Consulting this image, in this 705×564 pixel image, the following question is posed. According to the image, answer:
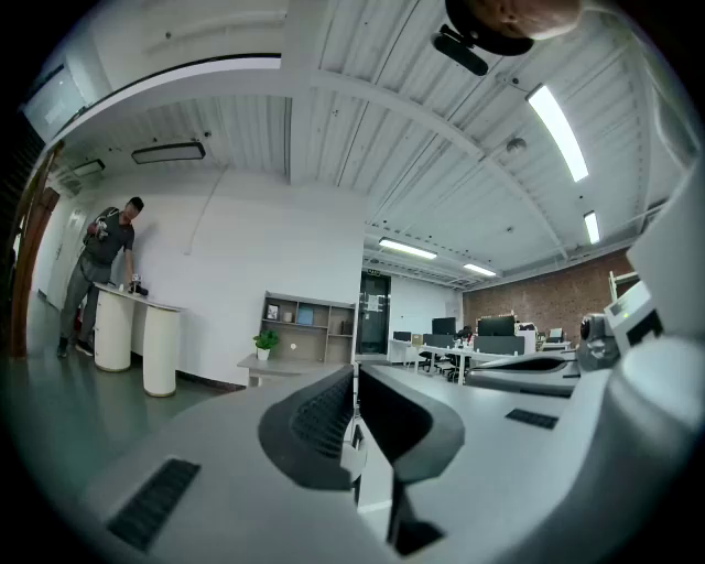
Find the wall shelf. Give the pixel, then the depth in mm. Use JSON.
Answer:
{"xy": [308, 327], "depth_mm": 1439}

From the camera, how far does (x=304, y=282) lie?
5.105ft

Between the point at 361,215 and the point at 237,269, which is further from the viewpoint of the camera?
the point at 361,215

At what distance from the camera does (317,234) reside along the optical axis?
171.0 centimetres

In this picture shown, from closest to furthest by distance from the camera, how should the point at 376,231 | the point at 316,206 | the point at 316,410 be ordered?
the point at 316,410 < the point at 316,206 < the point at 376,231

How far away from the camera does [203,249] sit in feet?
4.233

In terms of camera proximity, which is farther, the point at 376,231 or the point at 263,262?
the point at 376,231

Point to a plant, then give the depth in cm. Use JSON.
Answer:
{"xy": [266, 344], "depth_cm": 114.7}

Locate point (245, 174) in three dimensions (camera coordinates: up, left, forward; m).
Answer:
(1.299, 1.285, 1.591)

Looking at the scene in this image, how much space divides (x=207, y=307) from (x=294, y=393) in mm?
1722

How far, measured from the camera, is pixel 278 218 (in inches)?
63.31

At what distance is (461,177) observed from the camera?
1571 mm

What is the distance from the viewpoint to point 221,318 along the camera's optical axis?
1.242 m

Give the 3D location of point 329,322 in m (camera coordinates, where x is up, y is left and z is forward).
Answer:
(-0.369, 0.205, 1.504)

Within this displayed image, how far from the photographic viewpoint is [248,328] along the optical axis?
130.5cm

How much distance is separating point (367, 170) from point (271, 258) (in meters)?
1.470

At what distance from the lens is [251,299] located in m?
1.368

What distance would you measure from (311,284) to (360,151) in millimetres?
1507

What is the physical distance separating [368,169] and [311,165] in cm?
68.4
